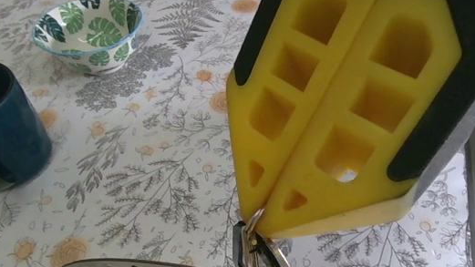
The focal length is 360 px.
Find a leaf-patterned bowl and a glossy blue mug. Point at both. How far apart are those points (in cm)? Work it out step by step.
Leaf-patterned bowl: at (90, 33), depth ≈ 45.3 cm
Glossy blue mug: at (5, 142), depth ≈ 29.0 cm
Offset in the image plane ≈ 15.1 cm
Depth offset = 45.3 − 29.0 = 16.3 cm
Total distance = √(offset in the image plane² + depth offset²) = √(15.1² + 16.3²) = 22.2 cm
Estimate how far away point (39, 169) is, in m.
0.338
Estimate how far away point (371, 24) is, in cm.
7.2
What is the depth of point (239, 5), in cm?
53.7
